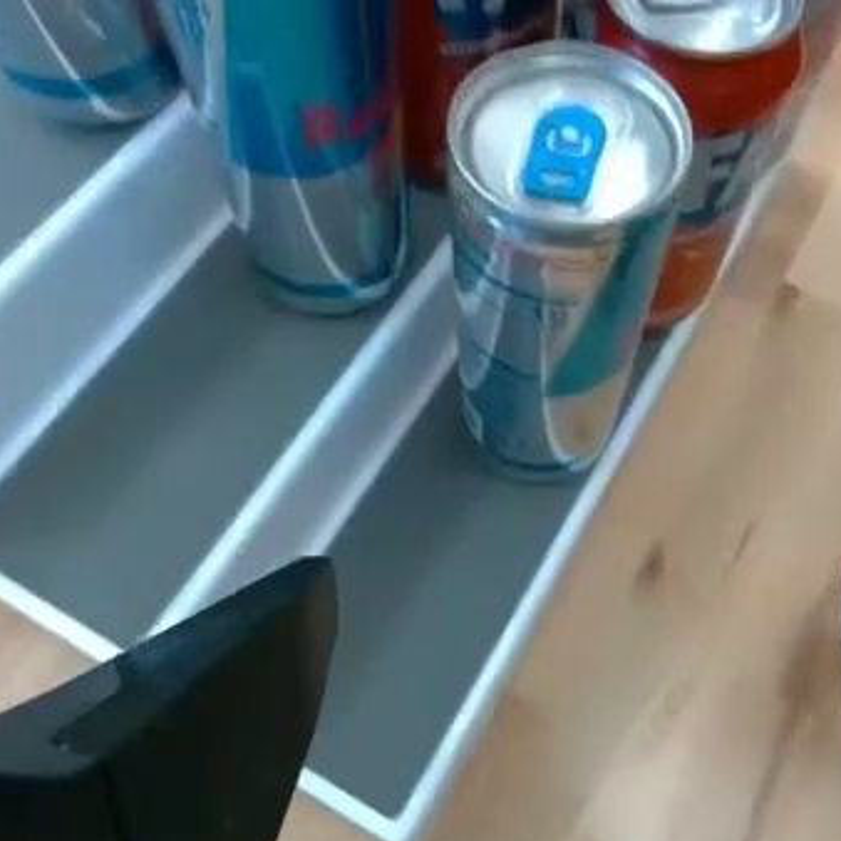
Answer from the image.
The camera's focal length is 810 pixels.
The side of the image the blue-tabbed can near (301, 58) must move toward to reach the blue pull-tab is the right.
For the blue-tabbed can near (301, 58) to get to the red can near (450, 50), it must be dragged across the image to the right.
